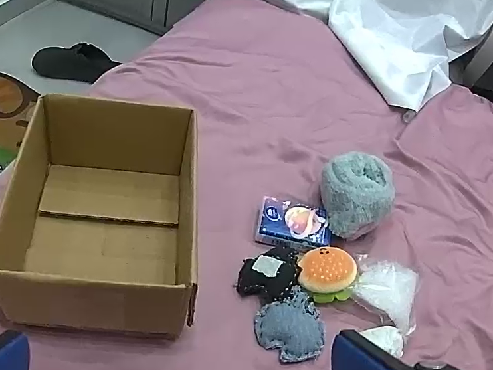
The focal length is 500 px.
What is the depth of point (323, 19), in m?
0.766
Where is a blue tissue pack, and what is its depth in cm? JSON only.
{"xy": [299, 225], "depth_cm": 46.3}
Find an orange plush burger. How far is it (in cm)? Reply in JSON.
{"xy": [329, 270], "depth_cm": 42.2}
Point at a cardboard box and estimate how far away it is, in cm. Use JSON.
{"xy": [93, 240], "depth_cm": 45.0}
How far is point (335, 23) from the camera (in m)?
0.738
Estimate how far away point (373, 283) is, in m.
0.409
